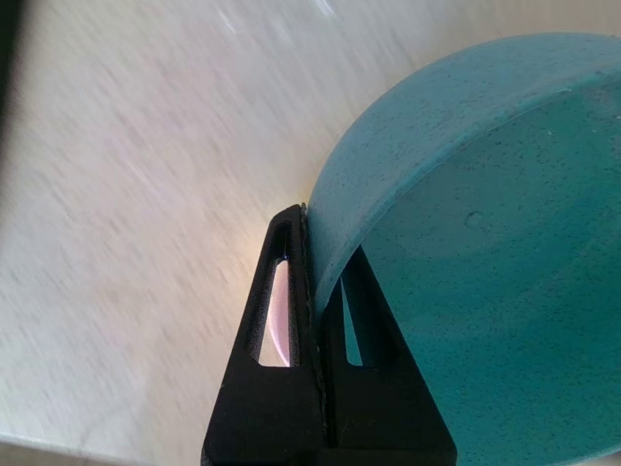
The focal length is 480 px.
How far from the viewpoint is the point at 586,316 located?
173 millimetres

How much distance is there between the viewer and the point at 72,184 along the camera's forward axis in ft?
0.67

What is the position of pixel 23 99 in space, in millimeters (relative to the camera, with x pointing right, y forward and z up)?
(-118, 185, 55)

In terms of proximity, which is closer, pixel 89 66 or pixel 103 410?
pixel 89 66

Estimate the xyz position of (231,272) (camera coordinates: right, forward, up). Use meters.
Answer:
(-0.041, 0.242, -0.020)

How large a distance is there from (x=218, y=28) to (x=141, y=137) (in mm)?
56

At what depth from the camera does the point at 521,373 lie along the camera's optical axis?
17.6 centimetres

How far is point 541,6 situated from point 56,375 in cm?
29.3

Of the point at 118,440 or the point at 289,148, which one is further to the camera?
the point at 118,440

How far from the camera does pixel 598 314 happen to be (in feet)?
0.56

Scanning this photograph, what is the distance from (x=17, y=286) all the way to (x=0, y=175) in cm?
5.8

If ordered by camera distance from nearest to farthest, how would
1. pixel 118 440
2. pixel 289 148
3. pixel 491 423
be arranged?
pixel 491 423 → pixel 289 148 → pixel 118 440

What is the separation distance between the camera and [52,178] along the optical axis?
0.20 m

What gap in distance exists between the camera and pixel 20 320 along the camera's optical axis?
9.07 inches

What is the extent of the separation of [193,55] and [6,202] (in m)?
0.11

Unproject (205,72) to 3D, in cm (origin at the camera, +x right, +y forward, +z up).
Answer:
(-4.4, 19.6, 6.7)

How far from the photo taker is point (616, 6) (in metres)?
0.21

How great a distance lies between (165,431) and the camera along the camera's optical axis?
11.22 inches

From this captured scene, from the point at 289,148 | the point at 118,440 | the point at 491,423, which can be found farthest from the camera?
the point at 118,440

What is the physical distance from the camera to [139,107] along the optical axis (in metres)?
0.20

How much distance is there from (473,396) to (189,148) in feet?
0.49

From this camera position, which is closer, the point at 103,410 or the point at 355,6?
the point at 355,6

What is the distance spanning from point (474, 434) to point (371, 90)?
141 millimetres
